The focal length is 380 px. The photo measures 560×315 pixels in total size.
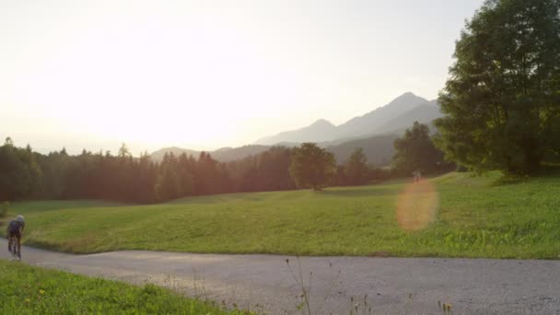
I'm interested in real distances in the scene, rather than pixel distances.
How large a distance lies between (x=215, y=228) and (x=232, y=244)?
22.1 feet

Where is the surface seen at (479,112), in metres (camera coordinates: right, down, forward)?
(16.80, -3.76, 32.31)

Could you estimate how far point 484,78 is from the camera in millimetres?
32250

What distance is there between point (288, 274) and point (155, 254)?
35.5 ft

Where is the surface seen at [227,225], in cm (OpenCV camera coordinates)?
(-364, 474, 2683)

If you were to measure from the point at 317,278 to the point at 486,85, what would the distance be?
2862 cm

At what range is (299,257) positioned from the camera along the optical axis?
1448 cm

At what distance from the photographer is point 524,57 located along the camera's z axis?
31.4m

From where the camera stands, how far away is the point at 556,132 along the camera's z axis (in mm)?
28641

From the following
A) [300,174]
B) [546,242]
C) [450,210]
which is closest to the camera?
[546,242]

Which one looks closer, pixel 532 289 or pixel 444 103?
pixel 532 289

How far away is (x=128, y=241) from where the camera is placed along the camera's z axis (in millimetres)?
25344

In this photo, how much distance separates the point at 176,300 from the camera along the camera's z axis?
8.35 m

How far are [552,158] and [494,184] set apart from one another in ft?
20.4

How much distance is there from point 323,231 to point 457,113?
64.7ft

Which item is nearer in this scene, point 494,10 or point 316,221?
point 316,221

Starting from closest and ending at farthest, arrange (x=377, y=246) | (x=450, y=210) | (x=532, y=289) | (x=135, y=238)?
(x=532, y=289)
(x=377, y=246)
(x=450, y=210)
(x=135, y=238)

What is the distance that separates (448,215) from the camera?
19.0m

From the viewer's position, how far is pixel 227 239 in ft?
71.1

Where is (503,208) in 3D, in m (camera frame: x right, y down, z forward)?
(10.71, 2.45, 18.39)

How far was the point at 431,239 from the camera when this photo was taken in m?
14.7

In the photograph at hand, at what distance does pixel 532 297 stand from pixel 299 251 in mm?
9024

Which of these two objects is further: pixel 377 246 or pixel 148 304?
pixel 377 246
